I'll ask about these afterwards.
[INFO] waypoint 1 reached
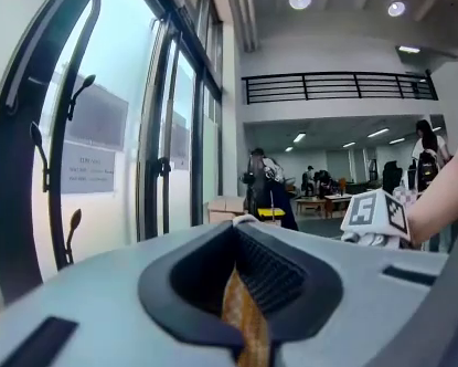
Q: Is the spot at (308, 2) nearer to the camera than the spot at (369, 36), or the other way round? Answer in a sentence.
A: In the comparison between the spot at (369, 36) and the spot at (308, 2), the closer to the camera is the spot at (308, 2).
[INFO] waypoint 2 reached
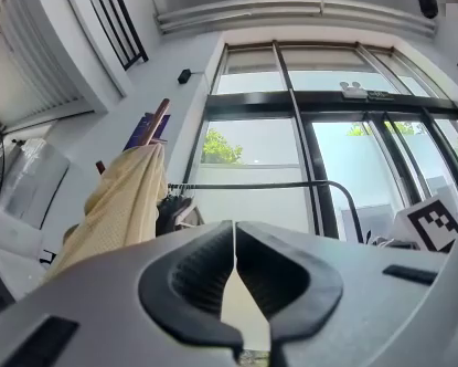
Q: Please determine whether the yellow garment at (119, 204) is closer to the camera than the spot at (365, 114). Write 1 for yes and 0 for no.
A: 1
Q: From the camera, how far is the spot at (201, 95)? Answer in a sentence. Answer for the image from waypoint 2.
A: The distance from the camera to the spot at (201, 95) is 1.52 m.
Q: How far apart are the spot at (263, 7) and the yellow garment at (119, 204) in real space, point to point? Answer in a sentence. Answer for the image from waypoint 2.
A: Measured point to point, the spot at (263, 7) and the yellow garment at (119, 204) are 3.63 m apart.
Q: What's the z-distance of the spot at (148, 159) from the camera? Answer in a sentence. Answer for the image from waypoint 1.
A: The z-distance from the camera to the spot at (148, 159) is 1.01 m.
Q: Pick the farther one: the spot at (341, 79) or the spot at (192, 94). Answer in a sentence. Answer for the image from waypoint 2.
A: Between the spot at (341, 79) and the spot at (192, 94), the more distant from the lens is the spot at (341, 79).
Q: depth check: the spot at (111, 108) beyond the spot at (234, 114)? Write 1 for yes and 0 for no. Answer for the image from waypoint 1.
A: 0
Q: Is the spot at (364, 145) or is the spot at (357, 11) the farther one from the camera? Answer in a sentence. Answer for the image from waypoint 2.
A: As for the spot at (364, 145) and the spot at (357, 11), the farther away is the spot at (357, 11).
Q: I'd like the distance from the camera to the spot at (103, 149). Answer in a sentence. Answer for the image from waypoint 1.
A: From where the picture was taken, the spot at (103, 149) is about 0.72 m away.
